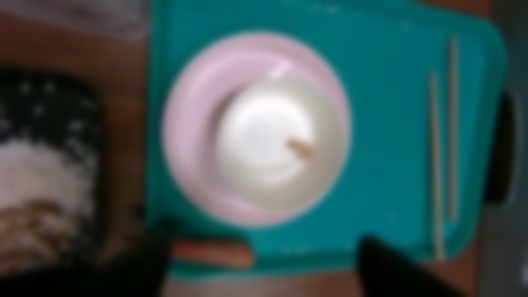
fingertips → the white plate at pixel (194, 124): 0.179m
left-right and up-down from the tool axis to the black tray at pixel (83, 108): 0.160m to the left, then 0.001m up
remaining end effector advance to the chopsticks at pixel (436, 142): 0.235m
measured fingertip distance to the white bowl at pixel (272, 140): 0.186m
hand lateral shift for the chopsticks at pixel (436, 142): 0.216m to the right
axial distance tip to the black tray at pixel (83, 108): 0.156m
